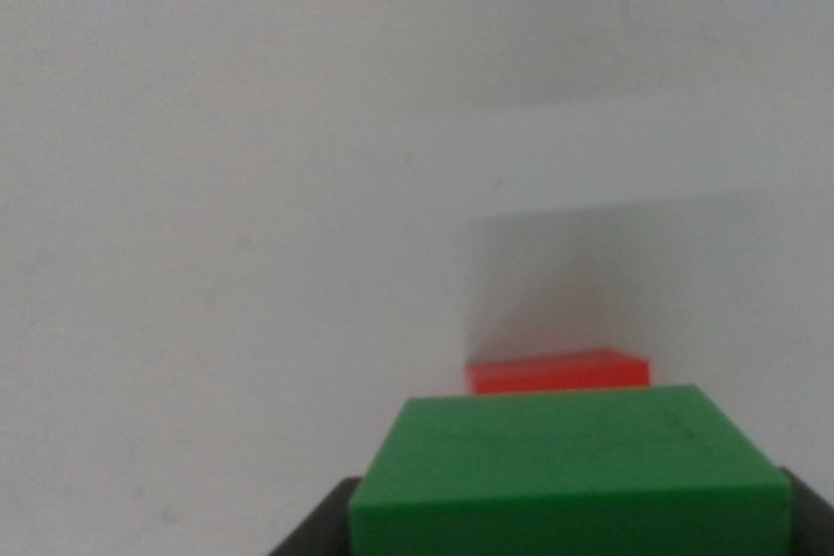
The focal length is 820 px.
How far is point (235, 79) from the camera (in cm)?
26.1
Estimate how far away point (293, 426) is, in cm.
26.6
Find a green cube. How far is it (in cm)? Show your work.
Location: (569, 516)
Edges: (351, 520), (789, 520)
Span in pixels = 789 − 351 = 438 px
True span ≈ 5.3 cm
Distance = focal length × true span ÷ span in pixels = 820 × 5.3 ÷ 438 = 9.9 cm
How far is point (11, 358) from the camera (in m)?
0.253
